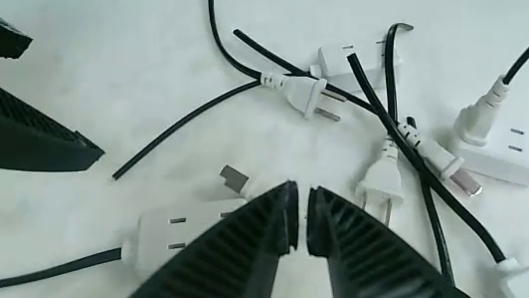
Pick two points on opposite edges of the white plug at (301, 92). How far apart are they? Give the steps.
Real span: about 2.0 cm
Edge pixels: (299, 110), (303, 77)
Span in the image = sqrt((303 - 299)^2 + (110 - 77)^2) = 33 px
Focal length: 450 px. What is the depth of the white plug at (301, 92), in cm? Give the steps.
Depth = focal length * real span / span in the image = 450 * 2.0 / 33 = 27.3 cm
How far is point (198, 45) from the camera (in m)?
0.300
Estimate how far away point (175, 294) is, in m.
0.085
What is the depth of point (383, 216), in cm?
22.5
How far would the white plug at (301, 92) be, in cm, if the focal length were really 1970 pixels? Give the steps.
Depth = focal length * real span / span in the image = 1970 * 2.0 / 33 = 119.4 cm
